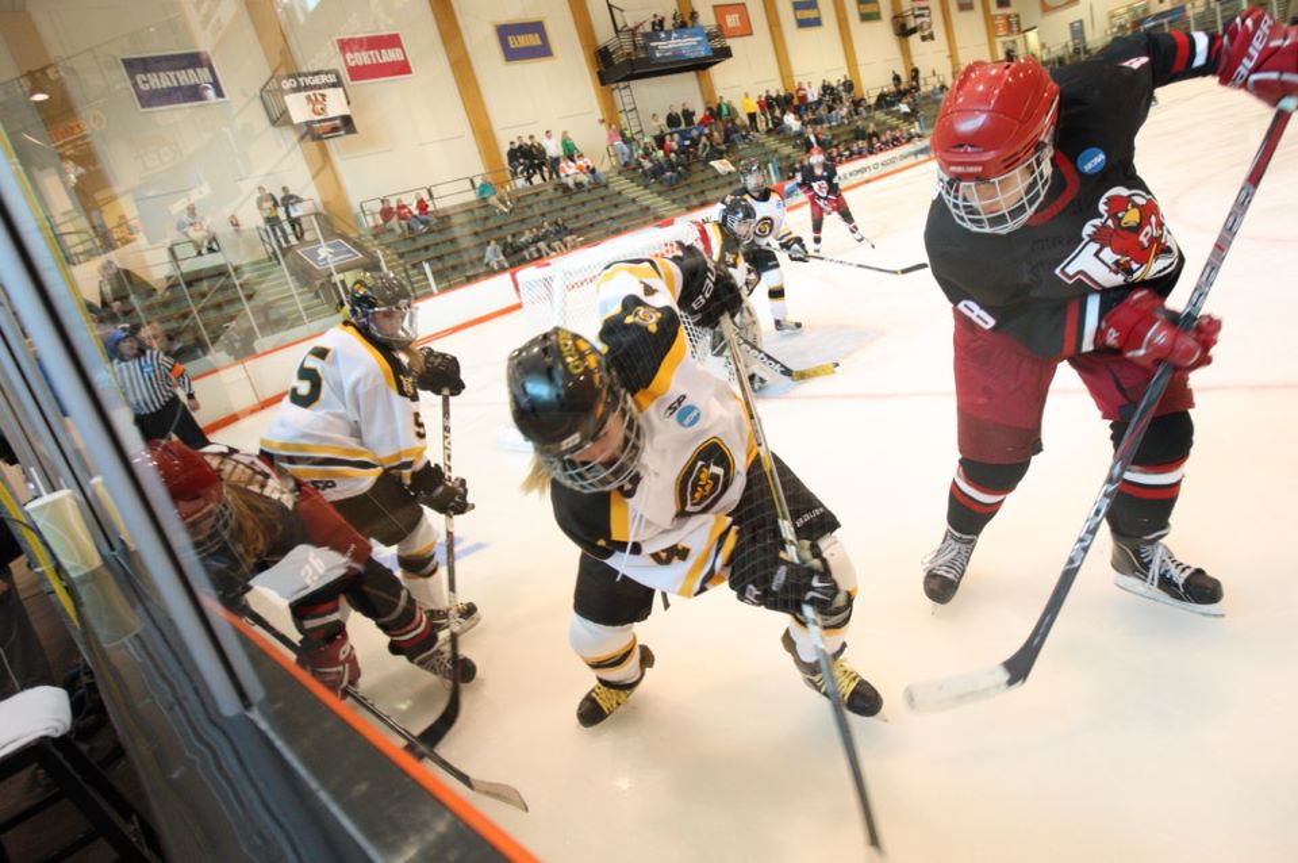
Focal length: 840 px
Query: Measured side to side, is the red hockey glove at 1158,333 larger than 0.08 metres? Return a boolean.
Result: True
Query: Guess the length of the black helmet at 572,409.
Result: My estimate is 0.32 metres.
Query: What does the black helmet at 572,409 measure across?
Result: Best guess: 0.20 metres.
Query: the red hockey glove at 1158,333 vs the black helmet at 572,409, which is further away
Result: The red hockey glove is further.
